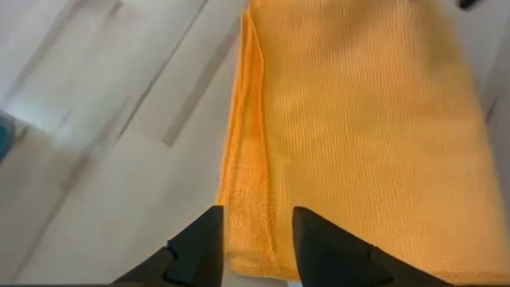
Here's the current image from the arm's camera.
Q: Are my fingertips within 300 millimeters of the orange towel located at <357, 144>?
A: Yep
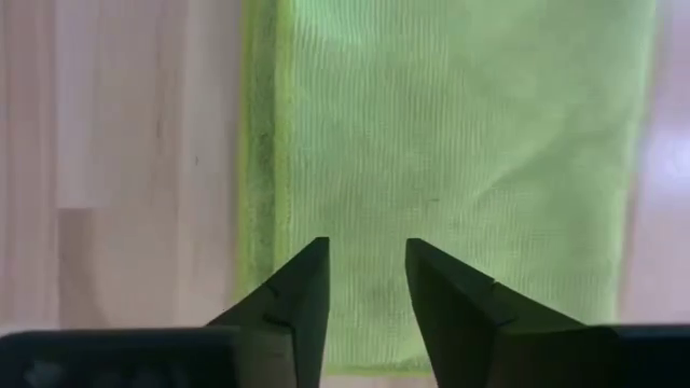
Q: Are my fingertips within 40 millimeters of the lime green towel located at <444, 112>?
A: Nope
